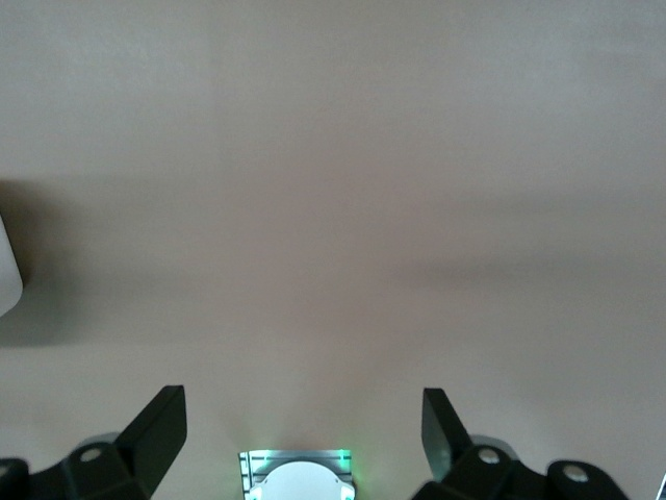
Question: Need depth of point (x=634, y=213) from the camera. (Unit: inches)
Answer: 22.1 inches

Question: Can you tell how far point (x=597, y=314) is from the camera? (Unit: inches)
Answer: 24.2 inches

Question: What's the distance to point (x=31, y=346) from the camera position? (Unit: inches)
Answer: 24.6 inches

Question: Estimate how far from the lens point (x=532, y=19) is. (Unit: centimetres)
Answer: 48.1 centimetres

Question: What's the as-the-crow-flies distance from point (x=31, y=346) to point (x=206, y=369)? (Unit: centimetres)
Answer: 27.3 centimetres

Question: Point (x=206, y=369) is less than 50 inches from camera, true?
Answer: yep

